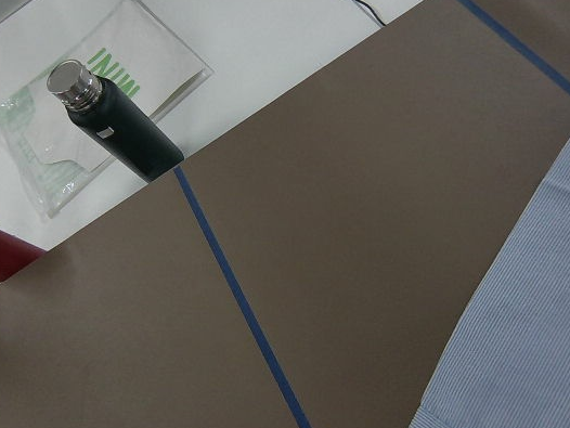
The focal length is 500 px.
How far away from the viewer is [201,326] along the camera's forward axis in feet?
1.760

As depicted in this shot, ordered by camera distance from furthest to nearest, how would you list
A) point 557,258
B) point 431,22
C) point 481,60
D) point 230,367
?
point 431,22 → point 481,60 → point 230,367 → point 557,258

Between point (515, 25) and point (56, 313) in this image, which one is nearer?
point (515, 25)

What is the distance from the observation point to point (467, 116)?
53.7cm

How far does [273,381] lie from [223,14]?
639mm

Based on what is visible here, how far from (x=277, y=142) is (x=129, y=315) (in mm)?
263

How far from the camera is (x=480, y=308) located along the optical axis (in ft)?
1.500

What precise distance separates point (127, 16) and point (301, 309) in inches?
27.76

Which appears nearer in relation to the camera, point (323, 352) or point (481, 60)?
point (323, 352)

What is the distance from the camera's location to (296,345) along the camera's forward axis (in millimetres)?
498

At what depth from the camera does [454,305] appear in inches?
18.41

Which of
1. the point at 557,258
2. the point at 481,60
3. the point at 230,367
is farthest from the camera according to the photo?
the point at 481,60

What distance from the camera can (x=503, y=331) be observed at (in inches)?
17.53

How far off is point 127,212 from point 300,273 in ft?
0.802

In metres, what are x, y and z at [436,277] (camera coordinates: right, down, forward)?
(0.144, 0.061, 0.482)

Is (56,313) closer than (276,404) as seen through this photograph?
No

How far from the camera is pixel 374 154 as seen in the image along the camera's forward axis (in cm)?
55.4

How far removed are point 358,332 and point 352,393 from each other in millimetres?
56

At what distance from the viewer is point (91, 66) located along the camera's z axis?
0.912m

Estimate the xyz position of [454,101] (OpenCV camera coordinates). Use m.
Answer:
(0.184, -0.122, 0.549)

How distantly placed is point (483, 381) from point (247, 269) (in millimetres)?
253

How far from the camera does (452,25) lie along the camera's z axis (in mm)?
587

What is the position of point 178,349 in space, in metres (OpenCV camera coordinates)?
(-0.113, 0.144, 0.534)
